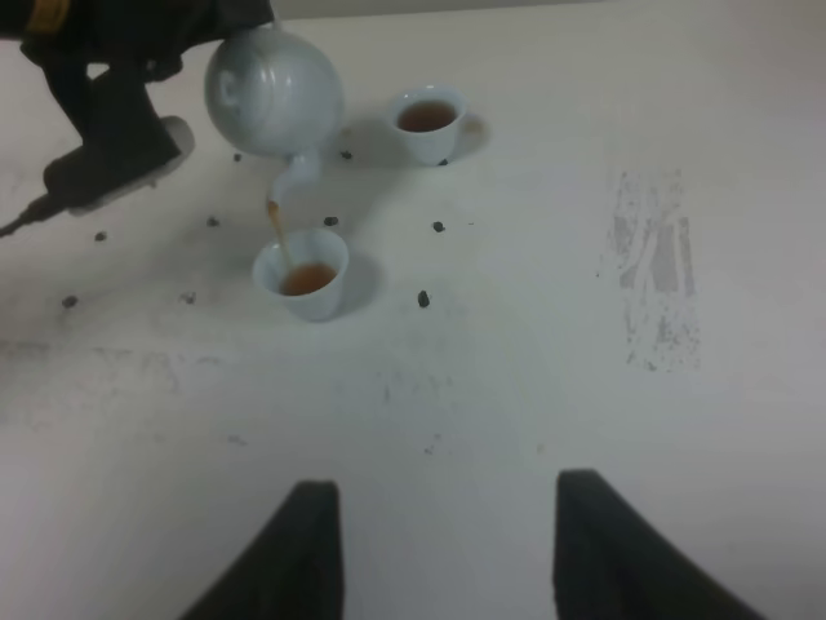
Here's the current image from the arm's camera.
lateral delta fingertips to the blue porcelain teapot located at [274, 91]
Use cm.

7.4 centimeters to the left.

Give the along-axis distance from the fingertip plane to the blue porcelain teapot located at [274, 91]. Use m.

0.321 meters.

